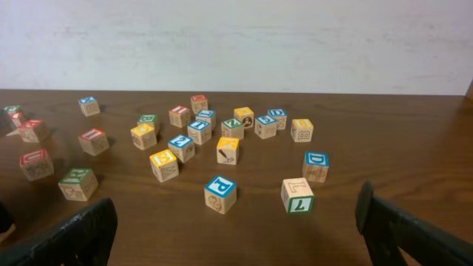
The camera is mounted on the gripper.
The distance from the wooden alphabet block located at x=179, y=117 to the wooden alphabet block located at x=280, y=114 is 188 mm.
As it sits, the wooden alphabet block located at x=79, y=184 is 32 mm tall.
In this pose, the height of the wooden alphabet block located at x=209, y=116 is 32 mm.
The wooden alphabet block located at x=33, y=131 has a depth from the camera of 410 mm.
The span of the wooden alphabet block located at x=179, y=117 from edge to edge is 40 mm.
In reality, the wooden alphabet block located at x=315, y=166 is 33 mm wide.
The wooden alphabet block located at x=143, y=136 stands 32 mm high.
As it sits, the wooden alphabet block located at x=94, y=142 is 33 mm tall.
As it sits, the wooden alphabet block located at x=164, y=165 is 32 mm tall.
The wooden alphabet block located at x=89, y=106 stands 33 mm high.
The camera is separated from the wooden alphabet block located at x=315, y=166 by 325 mm.
